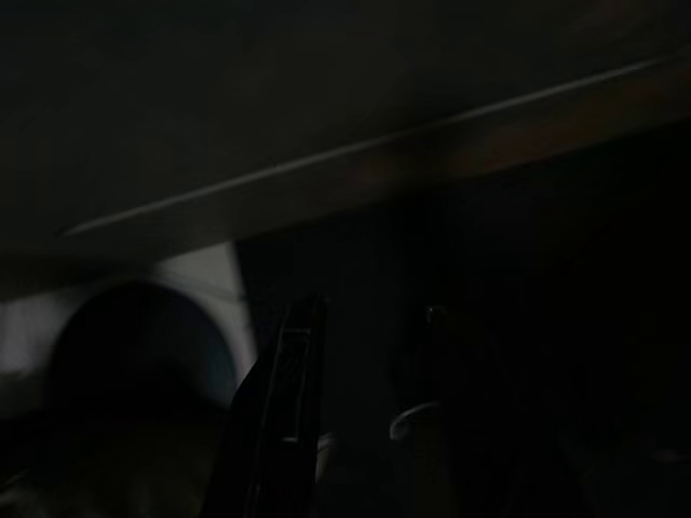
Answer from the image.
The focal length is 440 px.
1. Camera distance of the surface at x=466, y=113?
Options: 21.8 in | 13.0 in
13.0 in
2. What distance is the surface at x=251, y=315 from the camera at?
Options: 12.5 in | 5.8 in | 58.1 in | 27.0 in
27.0 in
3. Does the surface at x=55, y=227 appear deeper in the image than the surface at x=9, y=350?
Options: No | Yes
No
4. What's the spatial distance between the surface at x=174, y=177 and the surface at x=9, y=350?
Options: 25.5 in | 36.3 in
25.5 in
